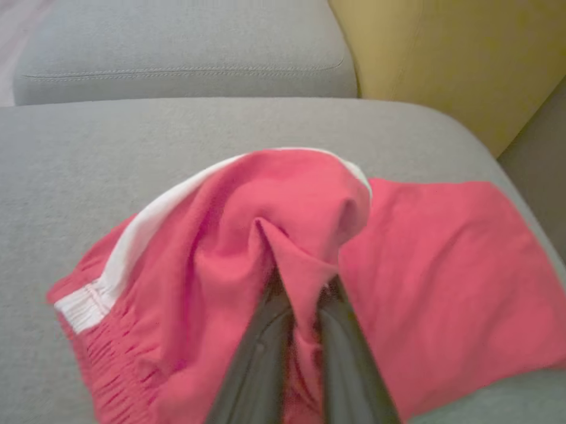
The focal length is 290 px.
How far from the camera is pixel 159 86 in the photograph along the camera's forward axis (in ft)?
1.50

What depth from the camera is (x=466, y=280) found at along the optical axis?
18.2 cm

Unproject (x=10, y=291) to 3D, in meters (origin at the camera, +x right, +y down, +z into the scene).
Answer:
(-0.180, 0.052, 0.193)

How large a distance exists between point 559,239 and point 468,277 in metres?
0.55

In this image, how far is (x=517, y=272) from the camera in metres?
0.19

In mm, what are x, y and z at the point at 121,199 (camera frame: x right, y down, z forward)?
(-131, -9, 244)

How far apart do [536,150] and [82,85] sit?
760 mm

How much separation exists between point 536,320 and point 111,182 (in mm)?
333

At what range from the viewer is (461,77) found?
42.5 cm

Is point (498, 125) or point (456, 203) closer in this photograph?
point (456, 203)

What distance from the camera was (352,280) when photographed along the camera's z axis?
17.7 centimetres

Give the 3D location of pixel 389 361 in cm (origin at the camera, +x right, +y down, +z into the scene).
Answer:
(6.0, 8.4, 15.4)

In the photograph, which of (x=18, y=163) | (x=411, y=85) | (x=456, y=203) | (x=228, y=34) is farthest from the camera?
(x=228, y=34)

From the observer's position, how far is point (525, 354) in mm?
159

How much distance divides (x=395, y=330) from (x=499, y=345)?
6.8cm

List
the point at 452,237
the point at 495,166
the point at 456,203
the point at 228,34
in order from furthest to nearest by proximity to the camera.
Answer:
the point at 228,34
the point at 495,166
the point at 456,203
the point at 452,237

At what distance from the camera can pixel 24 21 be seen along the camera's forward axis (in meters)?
1.38

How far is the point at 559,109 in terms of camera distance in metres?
0.46

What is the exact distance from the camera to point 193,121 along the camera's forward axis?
0.32 meters

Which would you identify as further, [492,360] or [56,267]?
[56,267]

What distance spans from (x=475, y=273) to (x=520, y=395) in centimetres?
8.3

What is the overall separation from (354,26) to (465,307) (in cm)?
53.5

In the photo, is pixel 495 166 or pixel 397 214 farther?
pixel 495 166
